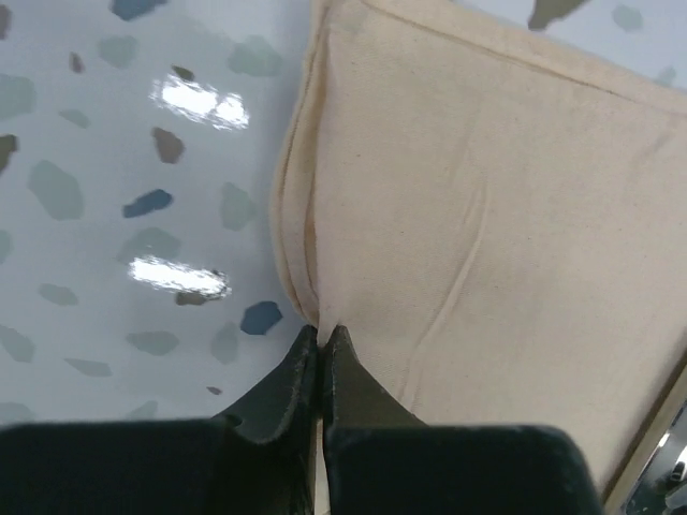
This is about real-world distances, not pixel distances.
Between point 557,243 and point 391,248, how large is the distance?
0.06 m

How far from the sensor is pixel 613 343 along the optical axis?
0.554 ft

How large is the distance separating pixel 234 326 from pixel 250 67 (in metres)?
0.09

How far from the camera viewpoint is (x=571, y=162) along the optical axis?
0.467ft

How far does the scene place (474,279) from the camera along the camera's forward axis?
15.2 centimetres

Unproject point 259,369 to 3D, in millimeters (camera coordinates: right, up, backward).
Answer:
(-34, -41, -157)

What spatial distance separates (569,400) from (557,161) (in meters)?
0.10

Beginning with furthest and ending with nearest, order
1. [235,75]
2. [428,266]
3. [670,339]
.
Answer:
[670,339] > [428,266] > [235,75]

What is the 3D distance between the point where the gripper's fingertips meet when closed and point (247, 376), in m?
0.04

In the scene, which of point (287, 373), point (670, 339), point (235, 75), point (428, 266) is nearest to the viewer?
point (287, 373)

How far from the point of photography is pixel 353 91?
12.9 cm

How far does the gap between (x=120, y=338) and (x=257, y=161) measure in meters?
0.08

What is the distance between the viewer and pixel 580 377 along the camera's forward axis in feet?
0.56

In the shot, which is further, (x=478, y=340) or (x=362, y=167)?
(x=478, y=340)

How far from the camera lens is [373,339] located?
0.15 meters

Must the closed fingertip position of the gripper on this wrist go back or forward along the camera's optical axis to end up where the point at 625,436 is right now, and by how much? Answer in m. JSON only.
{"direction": "forward", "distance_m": 0.038}

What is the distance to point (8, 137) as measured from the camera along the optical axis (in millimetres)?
123

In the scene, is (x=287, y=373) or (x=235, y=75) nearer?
(x=287, y=373)

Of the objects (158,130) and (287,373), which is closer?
(287,373)

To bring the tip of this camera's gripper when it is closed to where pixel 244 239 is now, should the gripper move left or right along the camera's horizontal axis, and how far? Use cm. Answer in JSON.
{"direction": "left", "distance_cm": 2.8}

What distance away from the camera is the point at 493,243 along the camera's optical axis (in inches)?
5.83

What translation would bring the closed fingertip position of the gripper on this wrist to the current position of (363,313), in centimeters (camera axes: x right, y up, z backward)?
(1.3, 0.5, -0.3)

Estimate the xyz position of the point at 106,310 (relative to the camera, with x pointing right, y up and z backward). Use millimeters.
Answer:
(-84, -17, -143)

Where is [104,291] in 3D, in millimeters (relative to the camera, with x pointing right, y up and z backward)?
(-83, -10, -141)

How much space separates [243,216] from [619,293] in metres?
0.14

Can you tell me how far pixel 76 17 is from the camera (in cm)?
11.6

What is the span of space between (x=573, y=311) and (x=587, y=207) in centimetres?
4.1
